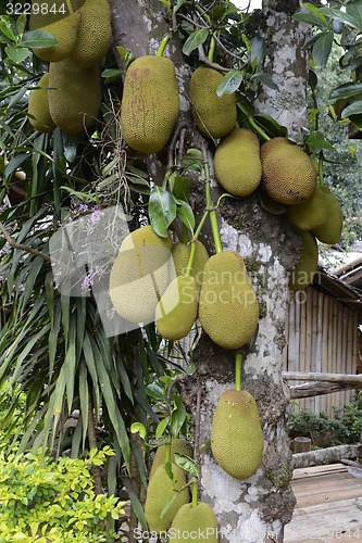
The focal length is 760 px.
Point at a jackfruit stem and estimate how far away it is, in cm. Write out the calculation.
Pixel: (212, 211)
Endpoints: (204, 161), (219, 252)
Size in pixels = √((219 − 204)² + (252 − 161)²) = 92 px
Real size ≈ 34.6 cm
Depth = focal length × real size / size in pixels = 760 × 34.6 / 92 = 285.8 cm
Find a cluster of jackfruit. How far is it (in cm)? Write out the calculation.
Pixel: (182, 290)
Endpoints: (114, 263), (258, 317)
Size in pixels = √((258 − 114)² + (317 − 263)²) = 154 px
Real size ≈ 55.8 cm
Depth = focal length × real size / size in pixels = 760 × 55.8 / 154 = 275.4 cm
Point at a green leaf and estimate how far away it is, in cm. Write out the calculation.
Pixel: (161, 210)
Endpoints: (161, 187), (162, 237)
Size in pixels = √((162 − 161)² + (237 − 187)²) = 50 px
Real size ≈ 18.5 cm
Depth = focal length × real size / size in pixels = 760 × 18.5 / 50 = 281.2 cm
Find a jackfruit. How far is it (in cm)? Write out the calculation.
Pixel: (227, 301)
Endpoints: (223, 253), (233, 348)
Size in pixels = √((233 − 223)² + (348 − 253)²) = 96 px
Real size ≈ 33.7 cm
Depth = focal length × real size / size in pixels = 760 × 33.7 / 96 = 266.8 cm
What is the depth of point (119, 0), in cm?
298.5
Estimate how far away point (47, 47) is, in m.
2.761
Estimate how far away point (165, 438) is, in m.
3.055
